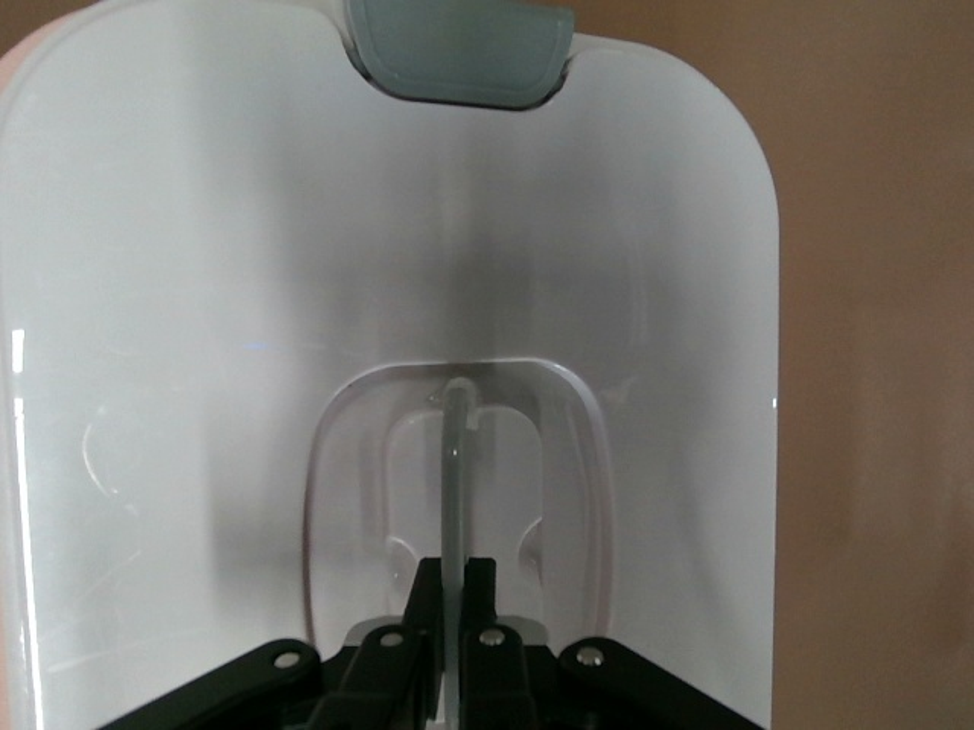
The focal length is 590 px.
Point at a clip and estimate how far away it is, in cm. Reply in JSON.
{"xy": [458, 37], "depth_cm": 17.6}
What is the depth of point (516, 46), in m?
0.177
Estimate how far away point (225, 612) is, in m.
0.173
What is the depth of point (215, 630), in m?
0.172
